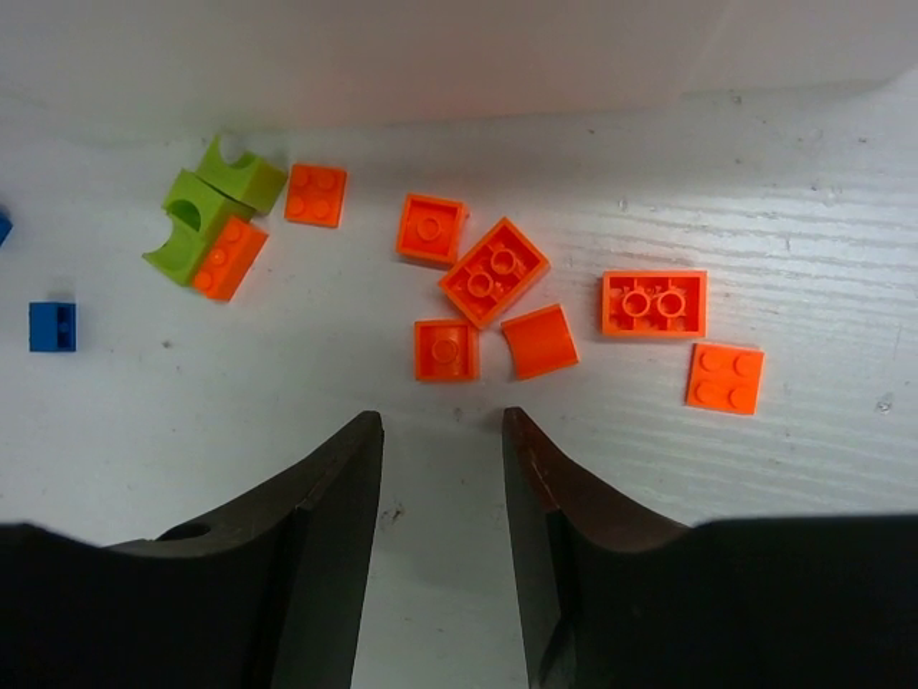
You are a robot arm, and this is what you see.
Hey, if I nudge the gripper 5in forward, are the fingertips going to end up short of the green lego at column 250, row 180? no
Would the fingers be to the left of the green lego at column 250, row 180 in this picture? no
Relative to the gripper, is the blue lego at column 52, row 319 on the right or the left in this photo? left
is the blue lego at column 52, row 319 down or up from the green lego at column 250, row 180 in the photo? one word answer down
